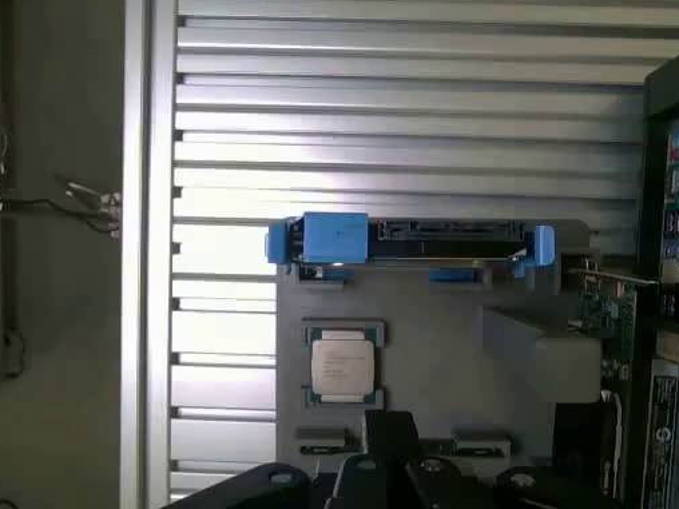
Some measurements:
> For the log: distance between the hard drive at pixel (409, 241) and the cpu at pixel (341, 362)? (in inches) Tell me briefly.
6.3 inches or so.
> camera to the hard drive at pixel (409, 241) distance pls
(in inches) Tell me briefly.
Somewhere near 8.6 inches.
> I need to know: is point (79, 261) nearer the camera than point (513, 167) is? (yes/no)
no
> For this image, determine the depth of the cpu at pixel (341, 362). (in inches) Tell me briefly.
Looks like 13.9 inches.
